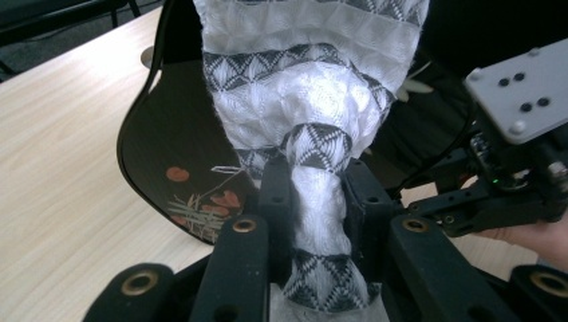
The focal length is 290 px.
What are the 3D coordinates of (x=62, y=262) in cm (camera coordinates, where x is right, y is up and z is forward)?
(-20.0, -9.1, 26.0)

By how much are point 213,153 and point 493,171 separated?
7.06 inches

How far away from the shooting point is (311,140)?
0.278ft

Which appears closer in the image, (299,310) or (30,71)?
(299,310)

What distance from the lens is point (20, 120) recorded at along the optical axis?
320mm

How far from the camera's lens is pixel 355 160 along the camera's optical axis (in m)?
0.095

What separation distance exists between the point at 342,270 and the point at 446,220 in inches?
5.78

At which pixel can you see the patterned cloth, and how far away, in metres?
[308, 101], 0.085 metres

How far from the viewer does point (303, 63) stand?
0.089 metres

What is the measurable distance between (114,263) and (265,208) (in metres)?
0.256

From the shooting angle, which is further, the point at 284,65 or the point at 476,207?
the point at 476,207

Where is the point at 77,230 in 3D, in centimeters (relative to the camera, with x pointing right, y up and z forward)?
(-19.7, -6.5, 27.4)

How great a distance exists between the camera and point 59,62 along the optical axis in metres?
0.363

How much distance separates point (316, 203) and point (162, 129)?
0.114 metres

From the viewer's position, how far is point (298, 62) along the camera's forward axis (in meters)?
0.090

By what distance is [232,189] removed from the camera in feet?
0.676

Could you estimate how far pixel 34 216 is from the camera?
0.901 ft

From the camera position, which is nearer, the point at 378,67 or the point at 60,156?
the point at 378,67
